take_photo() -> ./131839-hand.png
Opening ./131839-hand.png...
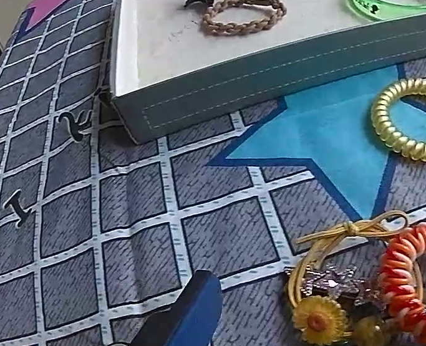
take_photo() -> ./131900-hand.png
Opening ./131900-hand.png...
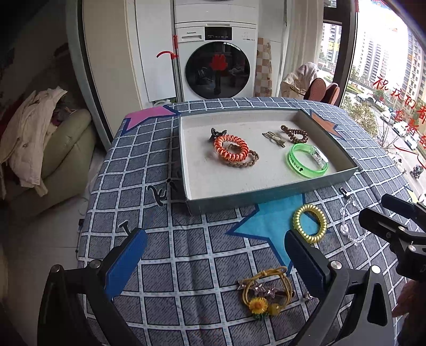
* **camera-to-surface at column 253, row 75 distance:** 1095 mm
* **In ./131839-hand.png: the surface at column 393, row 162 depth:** 167 mm
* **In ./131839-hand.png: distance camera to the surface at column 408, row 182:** 158 mm
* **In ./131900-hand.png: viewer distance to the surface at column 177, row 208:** 206 mm
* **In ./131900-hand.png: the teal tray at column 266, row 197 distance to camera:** 198 mm
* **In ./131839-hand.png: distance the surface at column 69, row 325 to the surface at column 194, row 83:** 131 mm
